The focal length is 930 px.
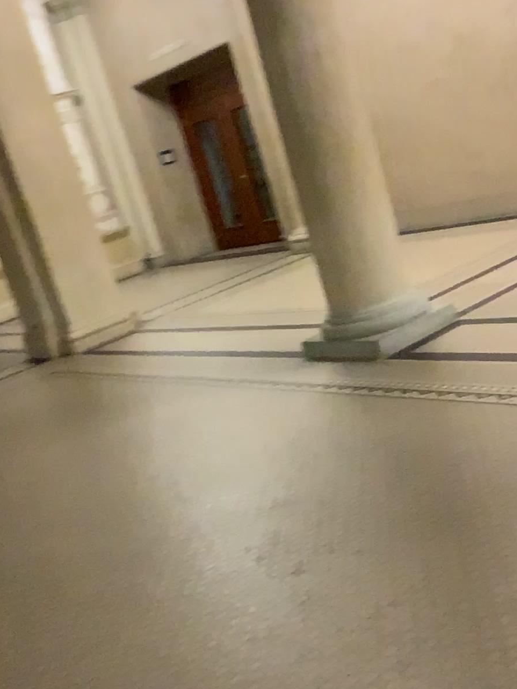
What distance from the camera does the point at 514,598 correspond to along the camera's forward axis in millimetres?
2605

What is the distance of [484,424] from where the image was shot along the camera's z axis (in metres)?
3.98

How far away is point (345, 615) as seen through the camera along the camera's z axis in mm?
2782

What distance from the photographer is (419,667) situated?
2.41 meters

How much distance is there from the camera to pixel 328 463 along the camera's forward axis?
13.4ft

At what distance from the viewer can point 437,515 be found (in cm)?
327

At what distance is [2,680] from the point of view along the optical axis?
2.97 meters

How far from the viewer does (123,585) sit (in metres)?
3.43

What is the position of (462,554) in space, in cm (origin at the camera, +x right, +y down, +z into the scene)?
(65, 67, 294)

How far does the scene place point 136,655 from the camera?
9.48 ft

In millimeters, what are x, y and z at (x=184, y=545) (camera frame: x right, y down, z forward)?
(-292, 796, 3637)
